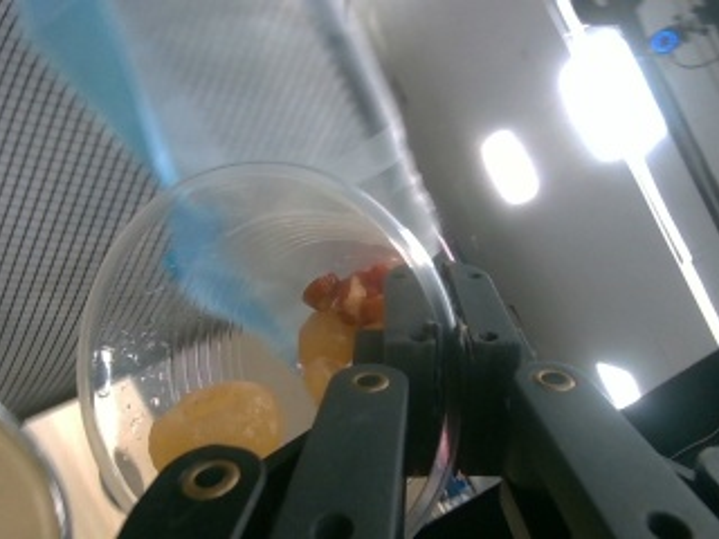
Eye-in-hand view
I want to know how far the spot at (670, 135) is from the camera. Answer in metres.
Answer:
2.358
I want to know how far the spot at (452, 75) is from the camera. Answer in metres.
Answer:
2.764
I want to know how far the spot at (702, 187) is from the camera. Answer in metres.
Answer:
2.350
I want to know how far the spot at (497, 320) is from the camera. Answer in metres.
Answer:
0.083
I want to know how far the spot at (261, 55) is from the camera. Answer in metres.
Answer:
0.143
